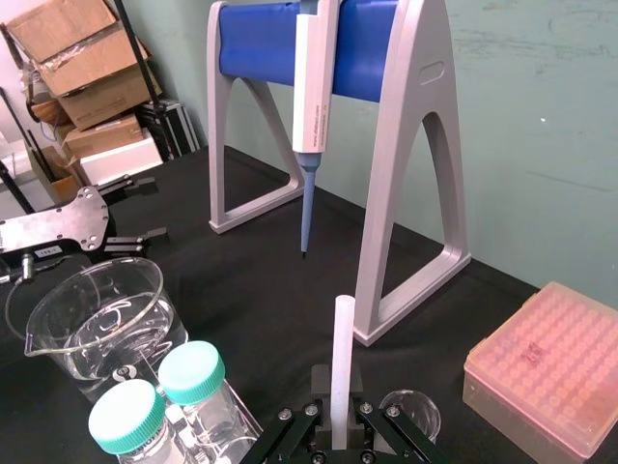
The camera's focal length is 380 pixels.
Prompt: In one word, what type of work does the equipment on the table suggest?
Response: Labwork

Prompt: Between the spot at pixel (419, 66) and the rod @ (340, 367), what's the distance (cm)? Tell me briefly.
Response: Around 20.2 centimeters.

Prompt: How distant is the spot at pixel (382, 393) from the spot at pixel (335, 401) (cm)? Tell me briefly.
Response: About 18.1 centimeters, straight-line.

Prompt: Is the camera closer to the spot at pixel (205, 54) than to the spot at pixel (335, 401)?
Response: Nope.

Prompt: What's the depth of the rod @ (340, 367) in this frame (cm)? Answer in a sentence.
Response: It's about 14.7 centimeters away.

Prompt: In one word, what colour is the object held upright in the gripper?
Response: White

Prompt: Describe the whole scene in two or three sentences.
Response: A black tabletop holds a glass beaker of clear liquid, clear bottles with teal lids, a pink-lidded box and a grey and blue stand with a pipette hanging from it. A gripper at the bottom edge holds a white stick upright near a small clear cup. Cardboard boxes are piled in the background beside a pale green wall, and part of another robotic device is at the left.

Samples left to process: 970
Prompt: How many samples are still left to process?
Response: 970 samples

